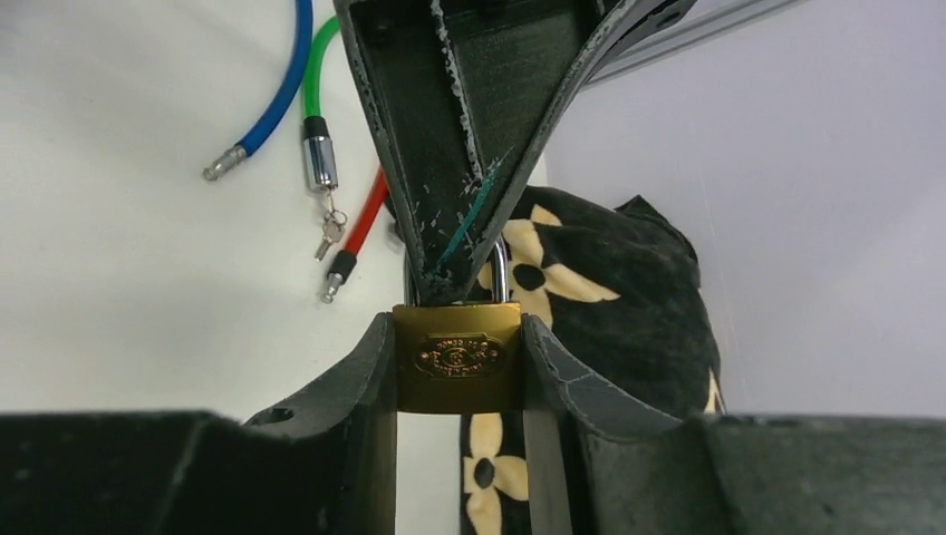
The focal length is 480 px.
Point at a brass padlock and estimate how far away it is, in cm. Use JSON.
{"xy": [457, 359], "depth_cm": 13.1}
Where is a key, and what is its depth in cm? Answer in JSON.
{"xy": [332, 229], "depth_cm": 38.5}
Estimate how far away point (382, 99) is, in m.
0.122
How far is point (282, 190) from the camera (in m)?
0.353
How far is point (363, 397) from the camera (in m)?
0.083
